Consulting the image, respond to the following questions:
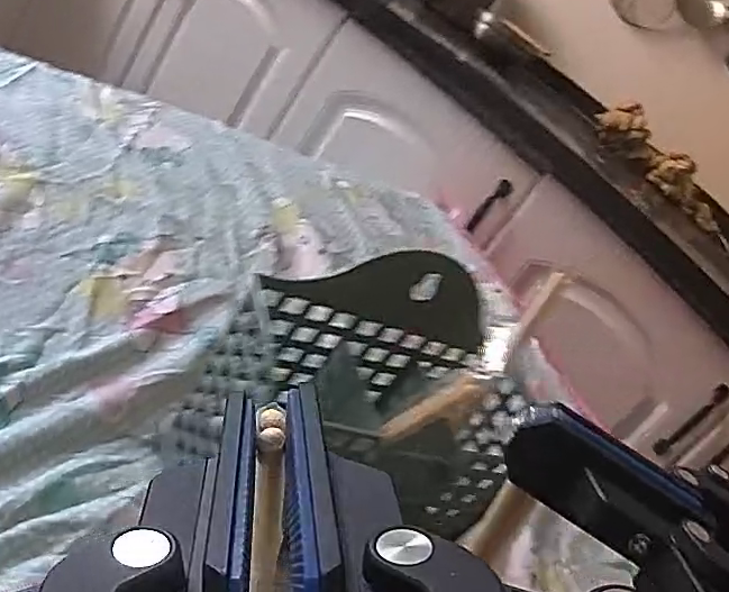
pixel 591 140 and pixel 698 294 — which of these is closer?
pixel 698 294

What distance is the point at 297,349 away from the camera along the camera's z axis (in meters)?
0.352

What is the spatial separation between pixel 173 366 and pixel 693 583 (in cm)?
33.1

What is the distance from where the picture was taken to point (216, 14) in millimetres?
1130

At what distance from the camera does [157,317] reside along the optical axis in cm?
42.8

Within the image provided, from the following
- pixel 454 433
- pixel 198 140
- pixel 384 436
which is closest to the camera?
pixel 384 436

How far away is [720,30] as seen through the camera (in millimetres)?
1176

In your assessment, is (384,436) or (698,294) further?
(698,294)

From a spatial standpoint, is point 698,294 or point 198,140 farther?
point 698,294

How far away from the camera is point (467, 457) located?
13.21 inches

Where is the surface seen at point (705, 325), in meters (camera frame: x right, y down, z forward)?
(0.424, 0.041, 0.782)

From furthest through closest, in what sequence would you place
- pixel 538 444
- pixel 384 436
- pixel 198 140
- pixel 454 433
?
pixel 198 140 → pixel 454 433 → pixel 384 436 → pixel 538 444

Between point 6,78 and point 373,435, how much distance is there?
47.0 cm

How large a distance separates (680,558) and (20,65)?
64.3 cm

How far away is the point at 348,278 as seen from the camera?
0.331m

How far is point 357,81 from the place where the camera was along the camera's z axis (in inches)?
39.33

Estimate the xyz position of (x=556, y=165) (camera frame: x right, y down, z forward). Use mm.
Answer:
(248, -161, 851)

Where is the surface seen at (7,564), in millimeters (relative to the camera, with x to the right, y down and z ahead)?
(-147, 117, 250)

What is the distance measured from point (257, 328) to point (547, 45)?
1278mm

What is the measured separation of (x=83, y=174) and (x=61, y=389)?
0.707 feet

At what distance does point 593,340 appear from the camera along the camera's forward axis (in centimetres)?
86.8

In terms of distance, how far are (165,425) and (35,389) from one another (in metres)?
0.077

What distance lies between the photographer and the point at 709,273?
77.1cm
